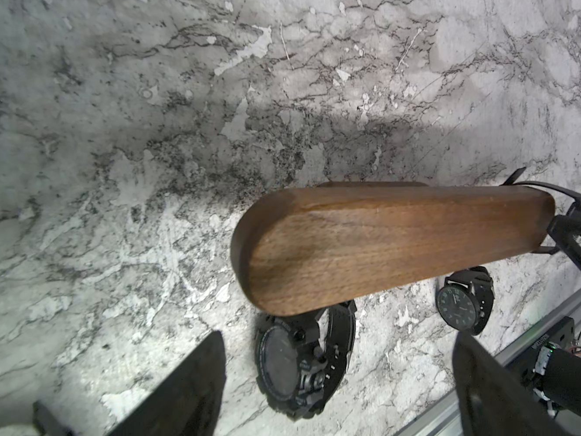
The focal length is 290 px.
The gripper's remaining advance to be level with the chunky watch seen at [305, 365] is 35 mm.
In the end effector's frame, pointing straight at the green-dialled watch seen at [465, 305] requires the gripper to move down.
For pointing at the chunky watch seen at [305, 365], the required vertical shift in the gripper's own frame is down.
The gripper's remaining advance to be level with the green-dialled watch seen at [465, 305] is 127 mm.
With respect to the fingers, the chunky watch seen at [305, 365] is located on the left.
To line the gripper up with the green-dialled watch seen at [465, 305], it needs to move 121 mm to the right.
